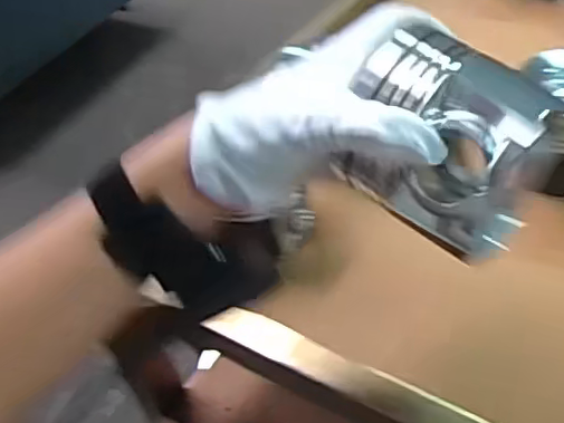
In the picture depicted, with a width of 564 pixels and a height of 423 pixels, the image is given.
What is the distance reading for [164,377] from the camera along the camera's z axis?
2.328ft

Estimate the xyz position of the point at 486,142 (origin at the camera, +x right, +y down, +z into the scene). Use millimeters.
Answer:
(92, -31, 293)

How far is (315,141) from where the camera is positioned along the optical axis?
30.6cm

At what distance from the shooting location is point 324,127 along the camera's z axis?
300 mm

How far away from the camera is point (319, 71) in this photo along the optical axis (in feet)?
1.11

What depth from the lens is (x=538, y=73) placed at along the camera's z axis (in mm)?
523

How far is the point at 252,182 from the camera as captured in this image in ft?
1.08

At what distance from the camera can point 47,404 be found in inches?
59.32

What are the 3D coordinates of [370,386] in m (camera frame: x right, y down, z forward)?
(0.058, 0.113, 0.430)

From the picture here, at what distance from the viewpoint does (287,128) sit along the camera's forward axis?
308mm

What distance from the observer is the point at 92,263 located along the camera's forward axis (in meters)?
0.37

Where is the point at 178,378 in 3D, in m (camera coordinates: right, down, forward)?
(-0.103, 0.172, 0.710)

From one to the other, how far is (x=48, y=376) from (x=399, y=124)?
0.765 ft

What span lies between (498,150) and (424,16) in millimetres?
101
